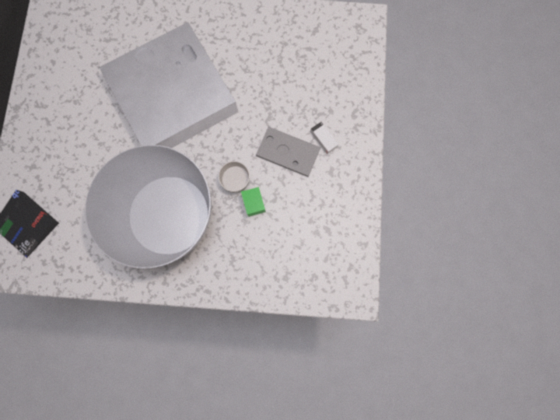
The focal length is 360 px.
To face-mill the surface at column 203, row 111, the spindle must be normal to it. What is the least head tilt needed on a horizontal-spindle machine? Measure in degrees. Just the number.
90
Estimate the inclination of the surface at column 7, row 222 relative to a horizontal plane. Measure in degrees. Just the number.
14
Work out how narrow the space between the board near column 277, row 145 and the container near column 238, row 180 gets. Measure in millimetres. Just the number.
34
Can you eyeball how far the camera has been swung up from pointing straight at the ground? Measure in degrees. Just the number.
9
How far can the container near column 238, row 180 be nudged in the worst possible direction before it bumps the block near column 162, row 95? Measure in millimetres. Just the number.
91
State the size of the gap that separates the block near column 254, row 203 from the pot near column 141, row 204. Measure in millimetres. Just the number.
58
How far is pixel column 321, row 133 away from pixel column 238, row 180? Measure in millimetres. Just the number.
186
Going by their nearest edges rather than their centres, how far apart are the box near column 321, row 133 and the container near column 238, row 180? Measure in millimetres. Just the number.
147
